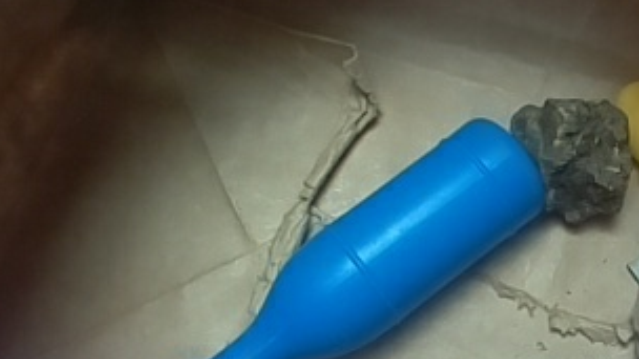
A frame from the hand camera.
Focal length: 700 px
Q: More than 1.3 centimetres wide: is that true of the dark lumpy rock? Yes or no?
A: Yes.
Q: distance camera the dark lumpy rock
A rough figure will do. Spell it out.
A: Nineteen centimetres.
Q: Estimate how far from the lens the blue bottle is. A rough figure will do. Spell it out.
A: Eighteen centimetres.
